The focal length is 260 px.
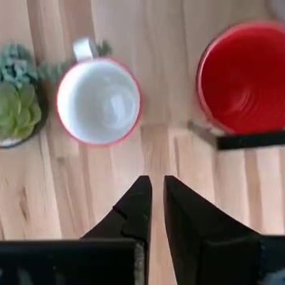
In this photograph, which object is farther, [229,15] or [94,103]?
[229,15]

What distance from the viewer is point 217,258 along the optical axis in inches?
2.14

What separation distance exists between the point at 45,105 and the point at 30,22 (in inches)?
5.01

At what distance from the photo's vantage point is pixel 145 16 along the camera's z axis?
0.34 m

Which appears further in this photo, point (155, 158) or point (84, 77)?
point (155, 158)

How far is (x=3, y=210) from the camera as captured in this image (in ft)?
1.22

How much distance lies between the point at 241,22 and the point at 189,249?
0.33 metres

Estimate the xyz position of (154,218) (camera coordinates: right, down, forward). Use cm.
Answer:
(1.7, 10.6, 36.0)

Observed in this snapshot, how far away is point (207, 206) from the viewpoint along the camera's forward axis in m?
0.08

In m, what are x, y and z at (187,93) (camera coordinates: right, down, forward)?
(0.060, -0.064, 0.341)

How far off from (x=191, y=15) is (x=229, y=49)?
0.12 metres

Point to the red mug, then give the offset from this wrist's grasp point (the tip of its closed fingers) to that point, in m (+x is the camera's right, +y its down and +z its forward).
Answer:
(256, 78), offset (0.110, -0.085, 0.159)

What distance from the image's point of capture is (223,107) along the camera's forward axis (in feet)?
0.97

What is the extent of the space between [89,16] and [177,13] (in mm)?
116

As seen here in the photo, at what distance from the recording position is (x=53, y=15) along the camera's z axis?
1.121ft

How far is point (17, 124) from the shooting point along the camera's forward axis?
27.8 centimetres

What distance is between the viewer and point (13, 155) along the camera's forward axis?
36.2 cm

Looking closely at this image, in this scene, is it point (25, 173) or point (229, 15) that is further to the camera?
point (25, 173)
